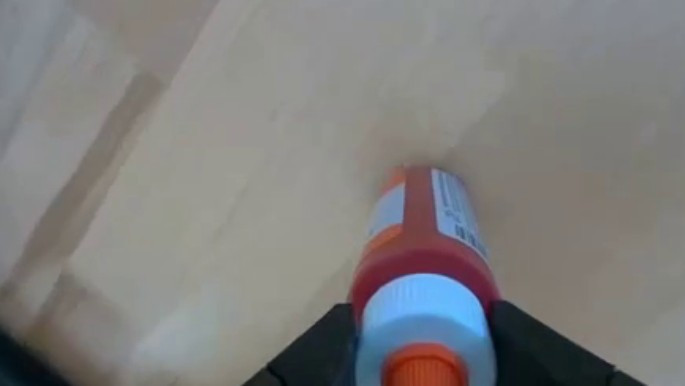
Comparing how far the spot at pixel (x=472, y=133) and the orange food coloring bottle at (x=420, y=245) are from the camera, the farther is the spot at pixel (x=472, y=133).
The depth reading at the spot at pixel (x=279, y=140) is 8 inches.
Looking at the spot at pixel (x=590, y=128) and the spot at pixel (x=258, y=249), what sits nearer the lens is the spot at pixel (x=590, y=128).
